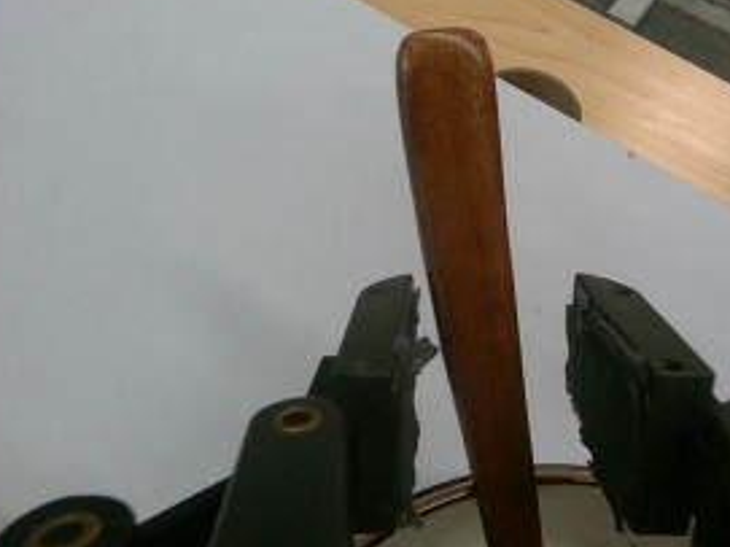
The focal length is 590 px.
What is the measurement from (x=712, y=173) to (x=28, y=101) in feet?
0.941

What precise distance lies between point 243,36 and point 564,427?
20.4 cm

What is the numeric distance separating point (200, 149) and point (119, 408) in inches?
3.88

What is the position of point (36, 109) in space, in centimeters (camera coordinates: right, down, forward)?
(-12.0, -6.1, 23.5)

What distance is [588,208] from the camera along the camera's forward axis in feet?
0.718

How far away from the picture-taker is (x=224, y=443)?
177 millimetres

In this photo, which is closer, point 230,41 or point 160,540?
point 160,540

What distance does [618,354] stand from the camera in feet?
0.255

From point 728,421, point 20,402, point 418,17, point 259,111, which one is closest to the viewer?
point 728,421

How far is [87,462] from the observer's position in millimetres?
174

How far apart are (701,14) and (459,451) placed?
1479 mm

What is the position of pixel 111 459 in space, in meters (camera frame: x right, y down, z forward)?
(-0.071, 0.053, 0.175)

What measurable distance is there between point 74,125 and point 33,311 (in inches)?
2.98

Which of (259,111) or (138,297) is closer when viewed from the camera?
(138,297)

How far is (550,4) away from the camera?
1.008ft

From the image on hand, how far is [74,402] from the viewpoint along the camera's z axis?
0.598 feet

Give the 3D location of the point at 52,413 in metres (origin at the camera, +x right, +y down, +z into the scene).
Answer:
(-0.089, 0.041, 0.181)

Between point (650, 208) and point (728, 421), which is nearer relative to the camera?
point (728, 421)

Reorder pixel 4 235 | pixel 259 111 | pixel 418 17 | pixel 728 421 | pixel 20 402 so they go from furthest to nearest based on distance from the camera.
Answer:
pixel 418 17 > pixel 259 111 > pixel 4 235 > pixel 20 402 > pixel 728 421

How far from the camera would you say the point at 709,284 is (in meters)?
0.203

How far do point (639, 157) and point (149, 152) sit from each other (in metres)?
0.191

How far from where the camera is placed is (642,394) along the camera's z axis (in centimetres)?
7.1

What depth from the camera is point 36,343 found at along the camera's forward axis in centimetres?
19.1
